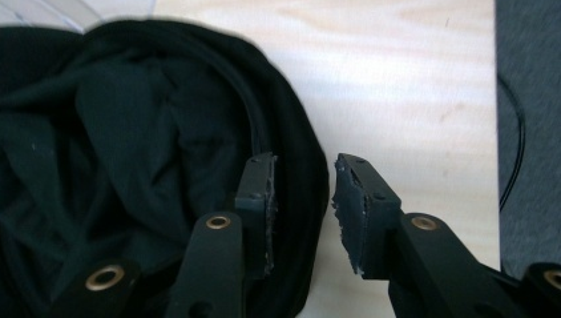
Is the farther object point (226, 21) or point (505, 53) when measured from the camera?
point (505, 53)

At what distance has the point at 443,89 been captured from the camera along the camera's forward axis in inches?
7.18

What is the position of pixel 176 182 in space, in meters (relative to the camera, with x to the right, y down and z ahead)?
(-0.060, 0.014, 0.168)

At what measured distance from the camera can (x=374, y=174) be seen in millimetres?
88

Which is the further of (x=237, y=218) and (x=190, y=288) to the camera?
(x=237, y=218)

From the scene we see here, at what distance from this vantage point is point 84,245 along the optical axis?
0.550ft

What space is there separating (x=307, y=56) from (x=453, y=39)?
0.315ft

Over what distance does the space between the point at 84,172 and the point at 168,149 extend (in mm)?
65

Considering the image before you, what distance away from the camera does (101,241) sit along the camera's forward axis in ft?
0.560

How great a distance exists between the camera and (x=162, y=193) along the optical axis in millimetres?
167

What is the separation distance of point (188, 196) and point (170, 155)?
0.026m

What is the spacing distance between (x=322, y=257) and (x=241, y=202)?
0.387 feet

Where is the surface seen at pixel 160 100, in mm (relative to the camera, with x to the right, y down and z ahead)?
(-73, -35, 174)

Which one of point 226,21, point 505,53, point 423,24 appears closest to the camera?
point 423,24

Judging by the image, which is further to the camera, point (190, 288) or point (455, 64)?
point (455, 64)

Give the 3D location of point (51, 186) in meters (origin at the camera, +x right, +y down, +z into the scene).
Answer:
(-0.142, 0.017, 0.177)

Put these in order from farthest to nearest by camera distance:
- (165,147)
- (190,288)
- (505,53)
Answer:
(505,53) → (165,147) → (190,288)

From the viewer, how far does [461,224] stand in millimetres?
165

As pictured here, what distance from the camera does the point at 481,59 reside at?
0.181 meters

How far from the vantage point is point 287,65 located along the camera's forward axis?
20.9 cm

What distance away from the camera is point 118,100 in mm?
174

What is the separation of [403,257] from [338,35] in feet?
0.583

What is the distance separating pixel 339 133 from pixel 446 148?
6.5 cm
